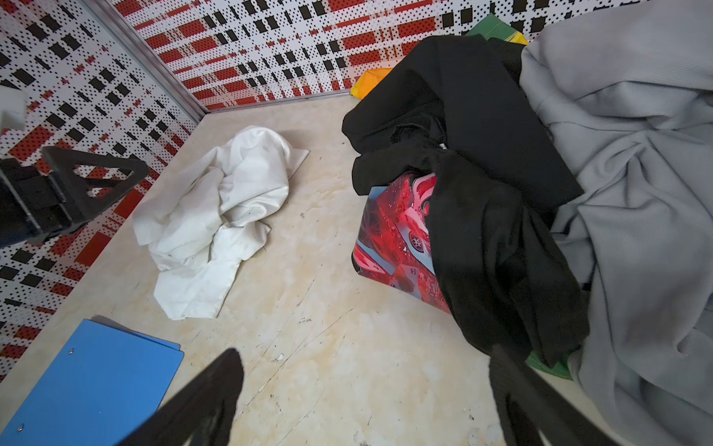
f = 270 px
### The point at (515, 145) is how far from the camera? Report lengths in inches.
8.4 in.

### Depth of the point at (615, 175) from the viewer? Report lengths in inches.
7.4 in.

### please estimate depth for the point at (77, 359)
Report lengths in inches.
16.6 in.

### What distance is the point at (657, 398) from the camera at? Report lengths in inches.
6.3 in.

### Let me know the depth of the point at (138, 269). Report lengths in inches.
19.5 in.

